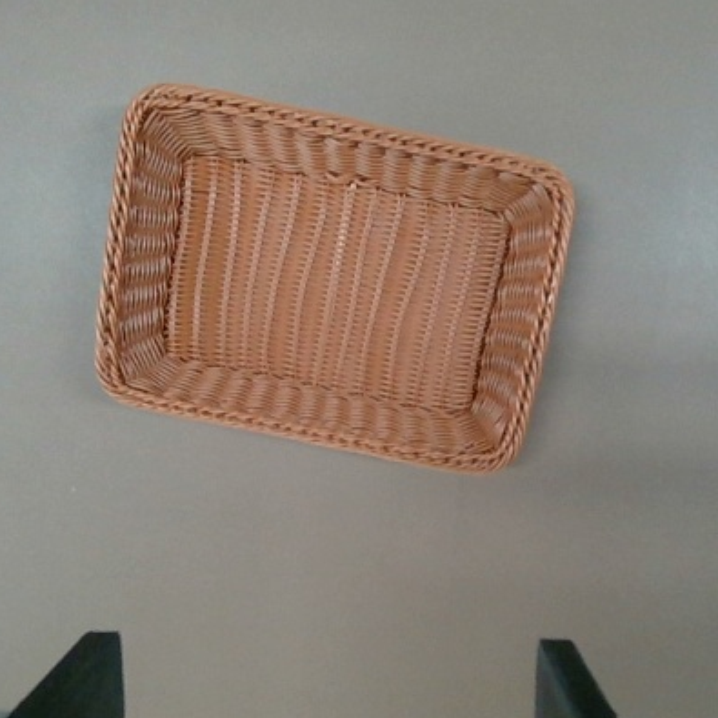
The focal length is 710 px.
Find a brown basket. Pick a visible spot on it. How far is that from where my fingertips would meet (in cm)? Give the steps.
Where the fingertips would meet: pixel (330, 677), depth ≈ 16.4 cm
Brown basket: pixel (329, 280), depth ≈ 59.7 cm
Forward = object depth - fingertip depth = 59.7 - 16.4 = 43.3 cm
Right of the fingertips ≈ -2.8 cm
Down from the fingertips ≈ -17.3 cm
Total distance = √(forward² + right² + down²) = √(43.3² + (-2.8)² + (-17.3)²) = 46.7 cm
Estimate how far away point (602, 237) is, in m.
0.59
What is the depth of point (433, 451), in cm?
56.6
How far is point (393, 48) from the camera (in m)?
0.57
